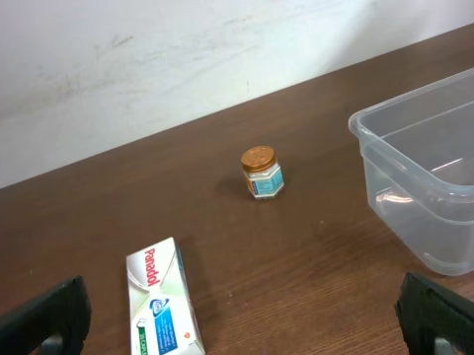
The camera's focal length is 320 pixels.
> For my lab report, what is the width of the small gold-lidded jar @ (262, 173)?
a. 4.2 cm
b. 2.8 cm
a
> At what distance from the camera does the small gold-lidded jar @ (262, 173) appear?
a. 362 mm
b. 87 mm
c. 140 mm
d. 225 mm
a
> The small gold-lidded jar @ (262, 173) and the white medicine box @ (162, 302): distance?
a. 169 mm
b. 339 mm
a
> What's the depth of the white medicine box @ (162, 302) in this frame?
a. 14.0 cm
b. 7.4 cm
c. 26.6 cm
c
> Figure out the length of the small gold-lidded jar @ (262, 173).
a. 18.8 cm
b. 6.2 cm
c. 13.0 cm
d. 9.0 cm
b
